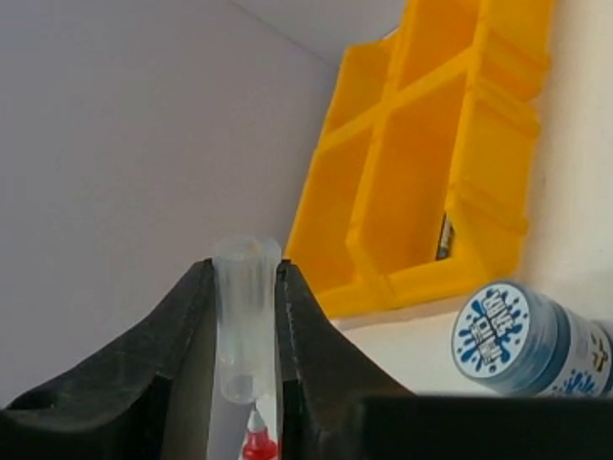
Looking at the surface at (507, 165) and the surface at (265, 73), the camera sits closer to the surface at (507, 165).
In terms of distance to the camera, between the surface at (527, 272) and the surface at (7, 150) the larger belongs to the surface at (7, 150).
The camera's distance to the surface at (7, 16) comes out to 29.0 inches.
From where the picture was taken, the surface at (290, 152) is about 35.6 inches away.
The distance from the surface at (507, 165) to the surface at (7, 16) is 23.1 inches.
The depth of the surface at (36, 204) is 28.1 inches.
